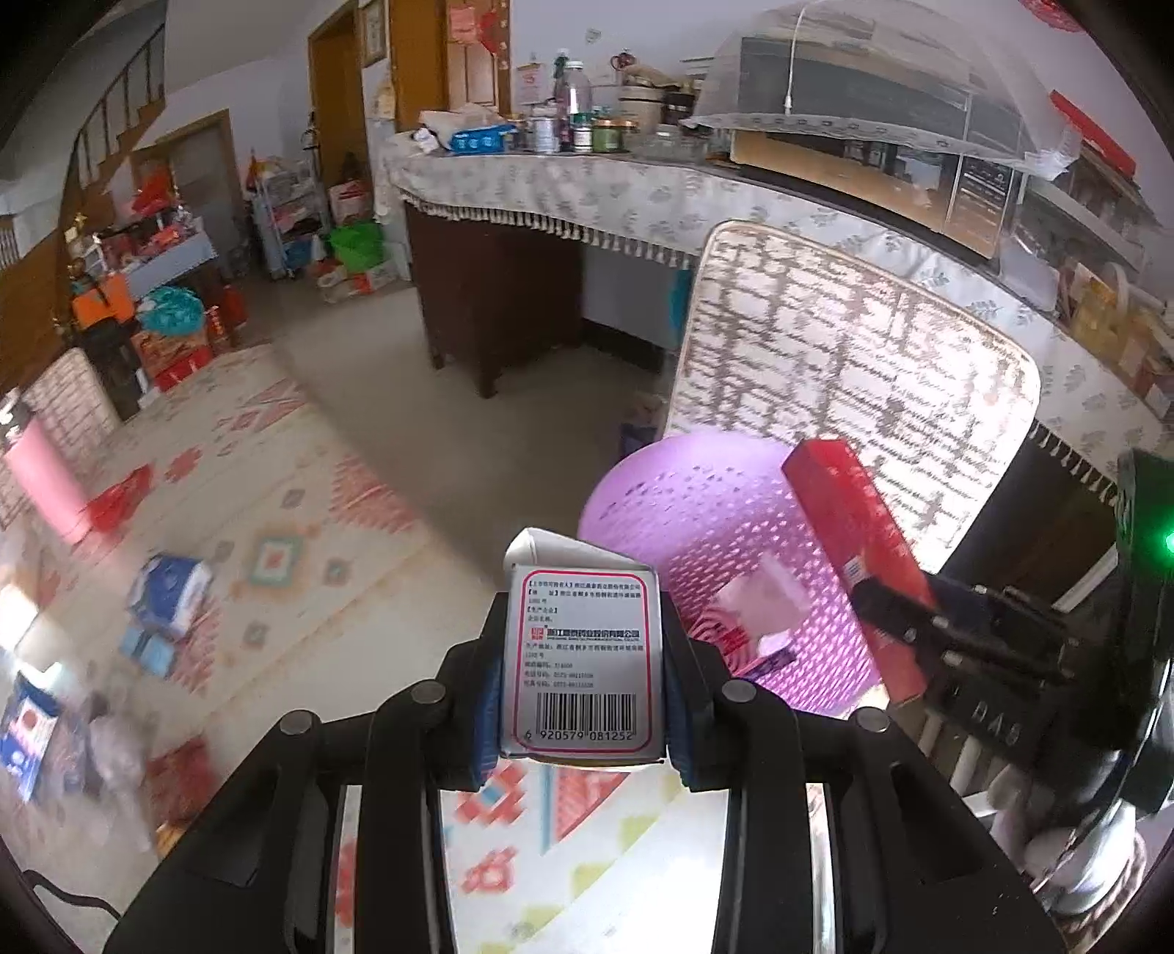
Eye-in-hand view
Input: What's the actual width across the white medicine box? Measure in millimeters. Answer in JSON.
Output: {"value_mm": 34}
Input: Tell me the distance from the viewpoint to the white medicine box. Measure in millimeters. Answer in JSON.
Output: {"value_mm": 90}
